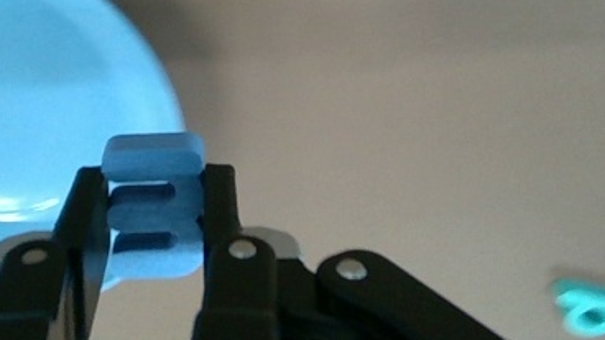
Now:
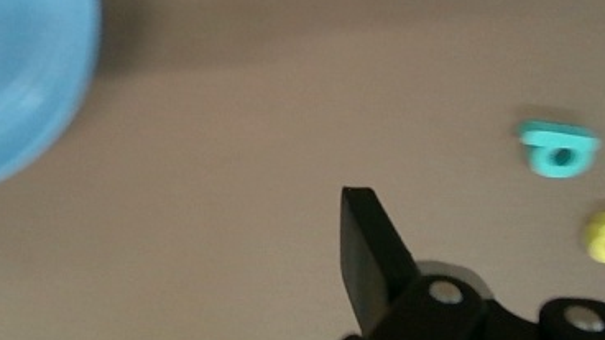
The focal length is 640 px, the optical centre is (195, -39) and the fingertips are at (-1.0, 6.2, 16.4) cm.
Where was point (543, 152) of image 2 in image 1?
[576, 311]
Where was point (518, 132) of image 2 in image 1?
[555, 290]
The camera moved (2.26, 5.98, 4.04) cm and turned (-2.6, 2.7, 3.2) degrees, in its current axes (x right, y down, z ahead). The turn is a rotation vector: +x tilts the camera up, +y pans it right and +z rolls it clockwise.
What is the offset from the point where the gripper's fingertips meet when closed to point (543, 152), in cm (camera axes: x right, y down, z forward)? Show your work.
Same point in image 1: (576, 311)
Lens distortion: small
Corrected for the turn = (576, 311) rotated by (2.6, -2.7, -3.2) degrees = (545, 246)
Parallax in y = 246 − 152 = 94 px
Pixels from centre = 246 − (-39) = 285 px
Depth = (focal length × move down − pixels from centre × move ahead) / parallax = (640 × 5.98 − 285 × 4.04) / 94 = (3827.2 − 1151.4) / 94 = 2675.8 / 94 = 28.5 cm
Right of the camera ≈ 15.7 cm
Down from the camera ≈ 8.6 cm
From the fingertips = (right, down, depth) − fingertips = (15.7, 8.6, 28.5) − (-1.0, 6.2, 16.4) = (16.7, 2.4, 12.1) cm
If I closed now, would that point be between the fingertips? no
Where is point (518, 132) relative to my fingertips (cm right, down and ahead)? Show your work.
Same point in image 1: (555, 290)
Lens distortion: small
Corrected for the turn = (555, 290) rotated by (2.6, -2.7, -3.2) degrees = (525, 228)
Parallax in y = 228 − 132 = 96 px
Pixels from centre = 228 − (-39) = 267 px
Depth = (focal length × move down − pixels from centre × move ahead) / parallax = (640 × 5.98 − 267 × 4.04) / 96 = (3827.2 − 1078.68) / 96 = 2748.52 / 96 = 28.6 cm
Right of the camera ≈ 14.6 cm
Down from the camera ≈ 7.7 cm
From the fingertips = (right, down, depth) − fingertips = (14.6, 7.7, 28.6) − (-1.0, 6.2, 16.4) = (15.6, 1.5, 12.2) cm
If I closed now, would that point be between the fingertips? no
